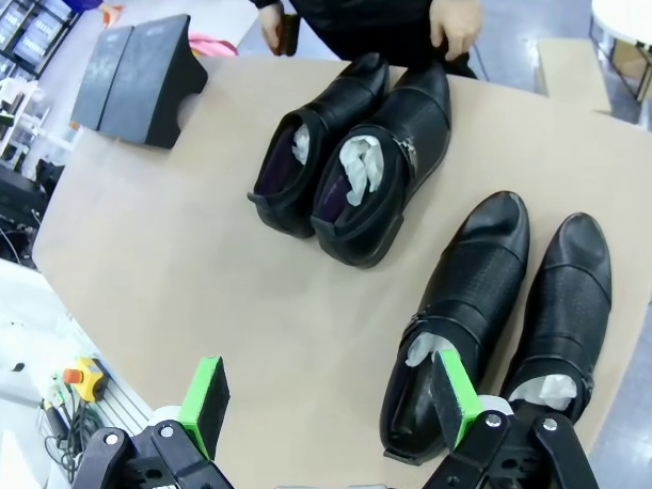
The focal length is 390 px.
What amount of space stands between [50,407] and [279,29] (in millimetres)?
1063

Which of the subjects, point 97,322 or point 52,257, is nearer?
point 97,322

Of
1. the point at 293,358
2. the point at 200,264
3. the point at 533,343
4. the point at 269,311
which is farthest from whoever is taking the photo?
the point at 200,264

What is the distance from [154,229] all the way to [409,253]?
42.8cm

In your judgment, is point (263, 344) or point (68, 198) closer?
point (263, 344)

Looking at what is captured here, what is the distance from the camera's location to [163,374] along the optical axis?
20.17 inches

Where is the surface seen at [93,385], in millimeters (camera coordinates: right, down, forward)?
(-529, 319, 726)

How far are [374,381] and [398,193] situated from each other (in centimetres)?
19.5

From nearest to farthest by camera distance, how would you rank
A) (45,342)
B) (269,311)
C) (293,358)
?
(293,358) → (269,311) → (45,342)

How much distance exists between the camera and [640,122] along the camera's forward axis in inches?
38.89

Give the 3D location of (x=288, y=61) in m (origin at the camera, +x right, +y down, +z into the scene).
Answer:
(-0.061, -0.301, 0.586)

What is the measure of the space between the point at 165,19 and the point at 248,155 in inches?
14.14

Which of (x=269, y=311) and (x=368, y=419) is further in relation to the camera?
(x=269, y=311)

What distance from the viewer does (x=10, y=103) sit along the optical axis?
2.324 meters

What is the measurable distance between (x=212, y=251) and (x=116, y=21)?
14.381 ft

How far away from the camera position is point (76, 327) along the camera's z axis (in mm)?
851

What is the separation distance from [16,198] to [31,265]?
0.616 meters

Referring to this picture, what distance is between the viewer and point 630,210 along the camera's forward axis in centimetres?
31.5

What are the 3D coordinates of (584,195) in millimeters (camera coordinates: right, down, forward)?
(273, -53, 343)

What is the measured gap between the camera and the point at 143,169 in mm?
674

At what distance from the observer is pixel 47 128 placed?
335.6 centimetres

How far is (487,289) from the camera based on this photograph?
305mm

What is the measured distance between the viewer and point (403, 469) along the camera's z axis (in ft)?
1.136
